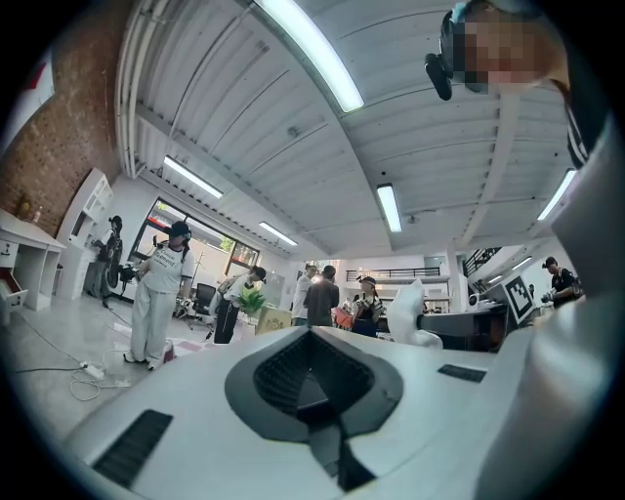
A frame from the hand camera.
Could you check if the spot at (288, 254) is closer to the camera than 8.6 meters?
yep
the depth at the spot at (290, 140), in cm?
168.2 centimeters
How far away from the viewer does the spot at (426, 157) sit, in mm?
1503 millimeters
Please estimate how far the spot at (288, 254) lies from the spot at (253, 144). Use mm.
3840 millimeters
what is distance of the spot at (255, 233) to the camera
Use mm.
4753 millimeters
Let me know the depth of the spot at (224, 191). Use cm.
287.0 centimeters
